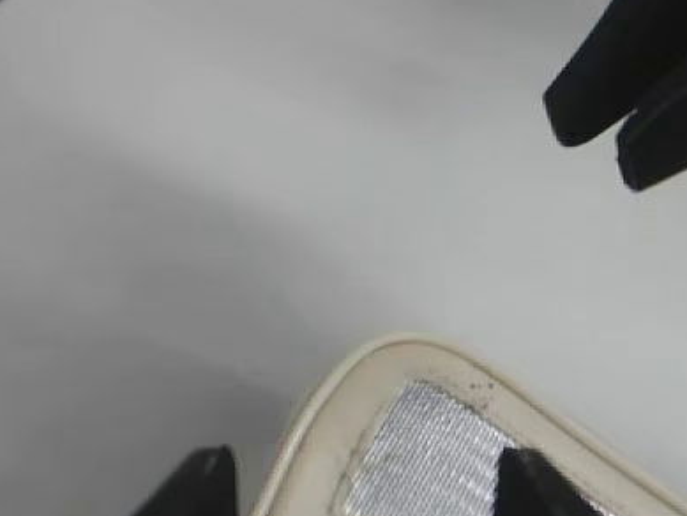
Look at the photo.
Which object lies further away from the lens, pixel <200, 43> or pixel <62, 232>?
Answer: pixel <200, 43>
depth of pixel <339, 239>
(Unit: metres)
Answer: 0.37
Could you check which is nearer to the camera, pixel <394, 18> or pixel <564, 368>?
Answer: pixel <564, 368>
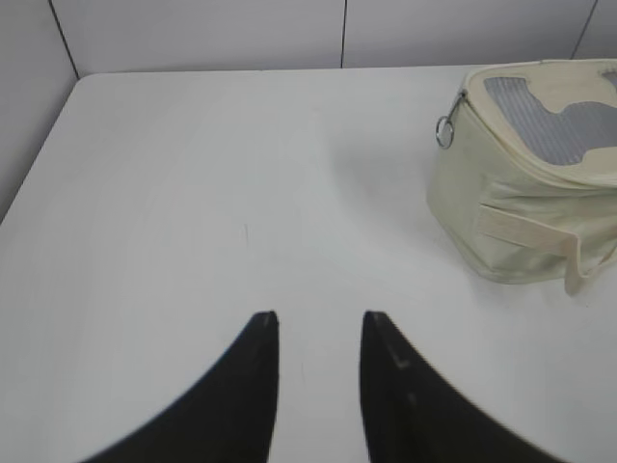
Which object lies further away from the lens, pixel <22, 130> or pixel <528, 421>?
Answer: pixel <22, 130>
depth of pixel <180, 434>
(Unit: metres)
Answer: 0.07
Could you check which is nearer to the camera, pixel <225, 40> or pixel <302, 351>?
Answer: pixel <302, 351>
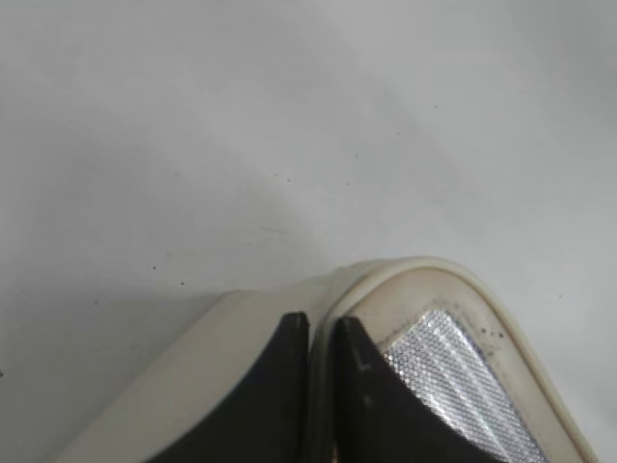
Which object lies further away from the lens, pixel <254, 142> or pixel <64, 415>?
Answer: pixel <254, 142>
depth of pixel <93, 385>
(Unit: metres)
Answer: 0.17
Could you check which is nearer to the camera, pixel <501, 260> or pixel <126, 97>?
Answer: pixel <126, 97>
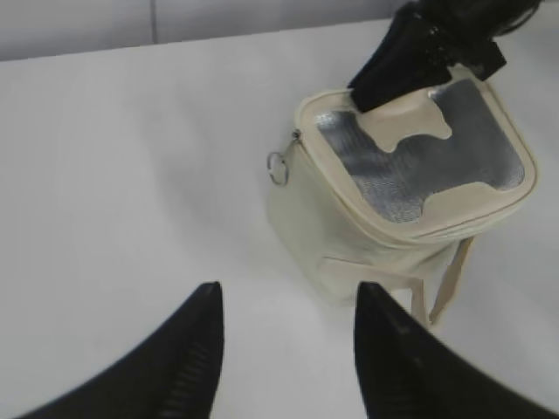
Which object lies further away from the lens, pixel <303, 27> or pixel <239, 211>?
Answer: pixel <303, 27>
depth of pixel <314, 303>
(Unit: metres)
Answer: 0.35
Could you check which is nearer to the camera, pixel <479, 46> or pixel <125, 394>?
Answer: pixel <125, 394>
